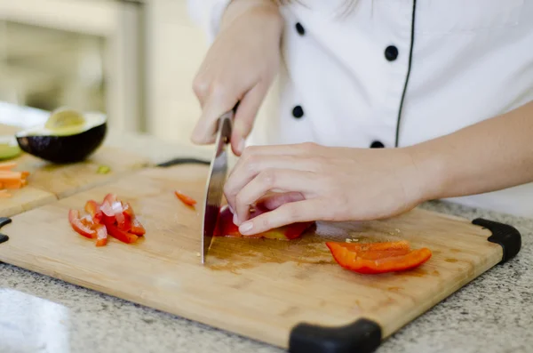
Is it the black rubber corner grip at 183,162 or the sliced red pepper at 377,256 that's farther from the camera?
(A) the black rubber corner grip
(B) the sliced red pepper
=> (A)
